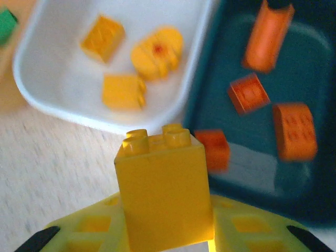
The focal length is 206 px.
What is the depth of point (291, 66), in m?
0.247
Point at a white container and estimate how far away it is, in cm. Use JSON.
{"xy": [63, 68], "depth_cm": 23.9}
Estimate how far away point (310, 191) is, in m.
0.212
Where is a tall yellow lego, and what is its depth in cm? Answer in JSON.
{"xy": [164, 186], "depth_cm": 7.1}
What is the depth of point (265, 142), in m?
0.232
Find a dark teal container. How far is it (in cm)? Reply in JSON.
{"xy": [315, 78], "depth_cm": 24.3}
